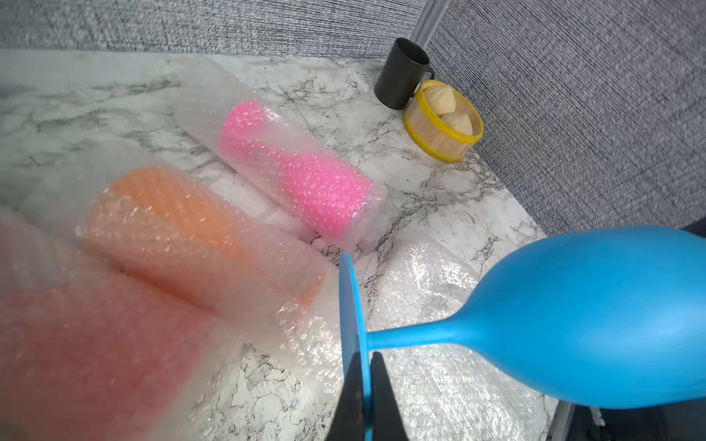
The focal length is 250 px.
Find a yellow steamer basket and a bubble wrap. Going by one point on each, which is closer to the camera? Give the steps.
Yellow steamer basket: pixel (442, 141), depth: about 47.3 cm
Bubble wrap: pixel (273, 152), depth: about 26.3 cm
Depths: 26.3 < 47.3
Closer: bubble wrap
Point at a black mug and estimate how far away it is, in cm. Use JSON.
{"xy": [405, 68], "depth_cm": 47.0}
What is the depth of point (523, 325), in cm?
9.0
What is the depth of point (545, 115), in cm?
53.2
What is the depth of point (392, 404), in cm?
6.7
